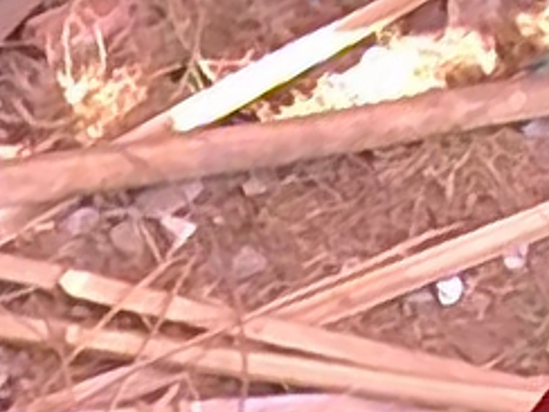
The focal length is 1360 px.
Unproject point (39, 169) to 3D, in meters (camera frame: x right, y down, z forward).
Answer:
(-0.192, -0.029, 1.122)

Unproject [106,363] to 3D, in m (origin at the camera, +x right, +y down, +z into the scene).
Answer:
(-0.126, 0.119, 1.026)

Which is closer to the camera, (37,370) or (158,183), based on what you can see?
(37,370)

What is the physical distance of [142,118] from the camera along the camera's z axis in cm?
124.4

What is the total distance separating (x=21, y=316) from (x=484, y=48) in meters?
0.545

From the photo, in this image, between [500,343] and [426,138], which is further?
[426,138]

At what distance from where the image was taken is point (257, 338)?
1034 mm

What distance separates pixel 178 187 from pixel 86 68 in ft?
0.584

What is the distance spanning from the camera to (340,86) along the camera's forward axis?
129.5 centimetres

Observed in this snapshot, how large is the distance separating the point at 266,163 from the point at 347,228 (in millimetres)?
95

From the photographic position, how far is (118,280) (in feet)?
3.514

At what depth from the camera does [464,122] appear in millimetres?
1201

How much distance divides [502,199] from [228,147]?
238 millimetres

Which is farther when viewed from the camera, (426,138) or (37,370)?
(426,138)

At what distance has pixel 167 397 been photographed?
3.262ft

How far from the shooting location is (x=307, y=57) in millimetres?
1296

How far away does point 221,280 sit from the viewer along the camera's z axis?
3.577 feet

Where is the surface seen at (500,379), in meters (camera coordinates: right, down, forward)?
(0.164, 0.125, 0.975)

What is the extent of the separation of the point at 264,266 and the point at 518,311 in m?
0.208

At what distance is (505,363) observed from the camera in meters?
1.034

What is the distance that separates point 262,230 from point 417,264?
137 millimetres
